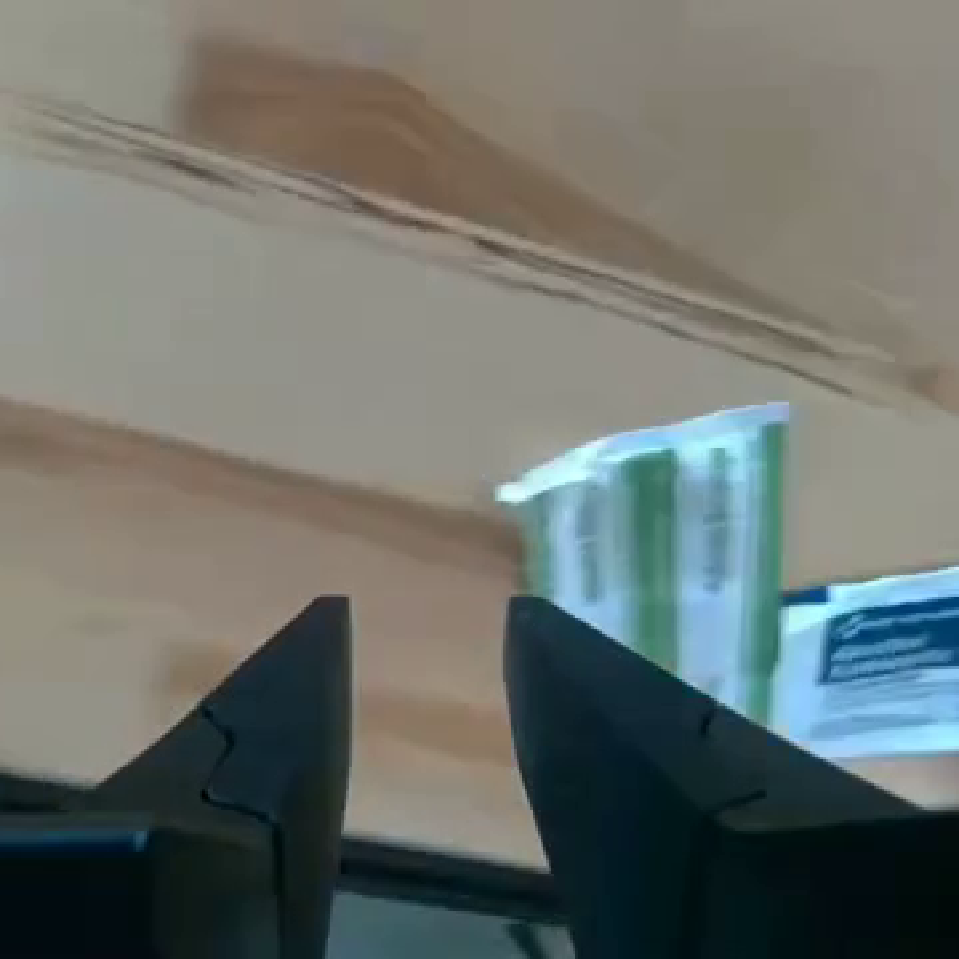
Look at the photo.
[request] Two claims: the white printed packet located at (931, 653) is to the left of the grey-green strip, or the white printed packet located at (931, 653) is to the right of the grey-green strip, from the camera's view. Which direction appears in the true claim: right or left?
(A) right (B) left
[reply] (A)
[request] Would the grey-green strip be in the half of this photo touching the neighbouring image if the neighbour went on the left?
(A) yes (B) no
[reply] (B)
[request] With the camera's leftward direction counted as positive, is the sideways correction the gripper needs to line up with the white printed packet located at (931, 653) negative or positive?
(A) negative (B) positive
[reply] (A)
